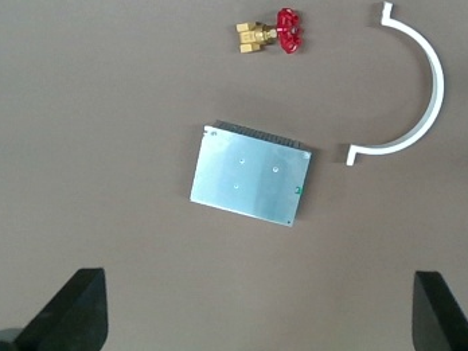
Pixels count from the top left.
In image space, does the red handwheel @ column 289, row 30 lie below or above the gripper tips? Above
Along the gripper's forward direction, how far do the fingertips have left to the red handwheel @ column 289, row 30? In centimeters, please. 43.2cm
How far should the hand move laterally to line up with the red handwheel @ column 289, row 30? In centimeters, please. Right: 0.7cm
